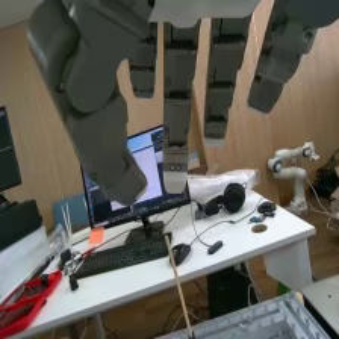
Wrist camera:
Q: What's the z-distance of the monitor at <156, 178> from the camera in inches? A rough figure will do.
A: About 42 inches
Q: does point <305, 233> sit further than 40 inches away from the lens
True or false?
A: False
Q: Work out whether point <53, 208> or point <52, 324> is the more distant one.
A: Point <53, 208>
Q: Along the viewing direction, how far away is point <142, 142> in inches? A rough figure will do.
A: About 42 inches
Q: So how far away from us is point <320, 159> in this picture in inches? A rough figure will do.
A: About 110 inches
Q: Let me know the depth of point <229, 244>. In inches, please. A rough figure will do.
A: About 31 inches
